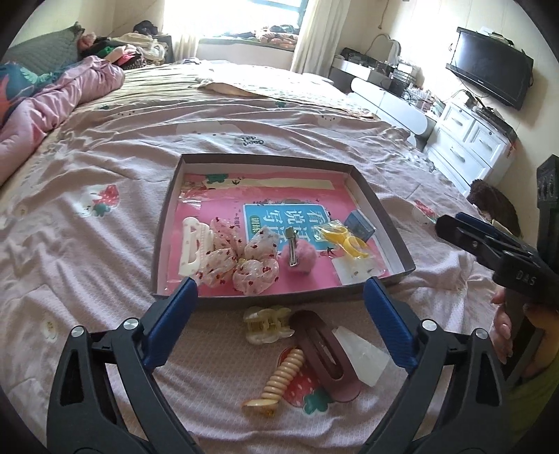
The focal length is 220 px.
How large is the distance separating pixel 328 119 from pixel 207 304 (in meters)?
0.609

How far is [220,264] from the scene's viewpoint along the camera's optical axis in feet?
0.633

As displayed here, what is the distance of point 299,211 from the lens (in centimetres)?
30.9

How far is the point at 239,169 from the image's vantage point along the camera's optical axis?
0.338 metres

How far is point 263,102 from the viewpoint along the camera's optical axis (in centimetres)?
58.9

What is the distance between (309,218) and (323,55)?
2.750m

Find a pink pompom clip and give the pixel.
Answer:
[299,256]

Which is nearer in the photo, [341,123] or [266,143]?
[266,143]

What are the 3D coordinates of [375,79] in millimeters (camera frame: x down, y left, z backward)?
(-1426, -958, -1627)

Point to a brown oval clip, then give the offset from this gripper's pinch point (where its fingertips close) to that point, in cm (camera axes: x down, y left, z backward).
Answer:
(328, 353), offset (8.5, -4.6, -3.7)

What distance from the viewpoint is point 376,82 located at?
1.645 metres

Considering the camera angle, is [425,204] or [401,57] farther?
[401,57]

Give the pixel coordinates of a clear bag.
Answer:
(360, 356)

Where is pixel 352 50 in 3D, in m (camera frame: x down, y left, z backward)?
(-2.283, -0.972, -2.039)

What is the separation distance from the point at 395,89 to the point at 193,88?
1.968m

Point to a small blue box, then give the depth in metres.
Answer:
(360, 225), 0.278 metres

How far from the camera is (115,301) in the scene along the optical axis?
0.532 ft

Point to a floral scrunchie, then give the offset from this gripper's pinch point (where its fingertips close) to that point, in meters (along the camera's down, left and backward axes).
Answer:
(241, 262), offset (0.004, 0.037, -0.079)

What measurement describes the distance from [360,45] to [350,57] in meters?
0.323

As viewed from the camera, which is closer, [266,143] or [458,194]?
[266,143]

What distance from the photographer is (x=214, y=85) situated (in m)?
0.669

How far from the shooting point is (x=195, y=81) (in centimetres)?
77.4

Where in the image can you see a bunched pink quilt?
(52, 101)
